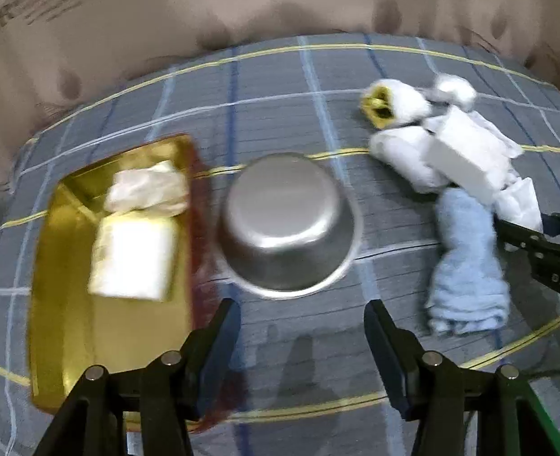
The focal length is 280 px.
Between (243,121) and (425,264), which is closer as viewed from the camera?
(425,264)

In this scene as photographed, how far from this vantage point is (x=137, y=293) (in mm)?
190

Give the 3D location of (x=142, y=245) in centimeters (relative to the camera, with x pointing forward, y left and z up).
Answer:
(20.3, 11.2, -1.4)

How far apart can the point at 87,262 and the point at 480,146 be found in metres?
0.369

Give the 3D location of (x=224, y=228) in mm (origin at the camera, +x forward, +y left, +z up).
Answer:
(195, 40, 0)

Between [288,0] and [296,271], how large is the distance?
0.380 meters

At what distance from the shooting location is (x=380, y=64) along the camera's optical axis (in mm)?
339

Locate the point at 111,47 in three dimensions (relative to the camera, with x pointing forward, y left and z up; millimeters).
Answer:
(314, 281, 288)

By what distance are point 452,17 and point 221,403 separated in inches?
25.11

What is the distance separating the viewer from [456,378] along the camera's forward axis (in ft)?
0.191

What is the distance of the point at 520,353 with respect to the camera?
0.147m

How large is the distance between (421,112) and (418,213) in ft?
0.394

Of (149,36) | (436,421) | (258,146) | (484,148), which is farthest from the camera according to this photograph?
(149,36)

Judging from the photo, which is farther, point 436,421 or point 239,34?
point 239,34

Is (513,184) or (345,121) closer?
(513,184)

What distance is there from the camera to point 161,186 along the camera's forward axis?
0.199 meters

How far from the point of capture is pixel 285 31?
353mm

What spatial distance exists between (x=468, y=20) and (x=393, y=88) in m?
0.357

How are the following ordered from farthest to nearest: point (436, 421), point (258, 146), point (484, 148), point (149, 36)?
point (149, 36), point (258, 146), point (484, 148), point (436, 421)

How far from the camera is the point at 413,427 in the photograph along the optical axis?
14.0 centimetres

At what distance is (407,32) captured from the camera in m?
0.353

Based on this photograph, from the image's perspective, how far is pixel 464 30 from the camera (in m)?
0.338

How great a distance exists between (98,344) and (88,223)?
5.17 inches
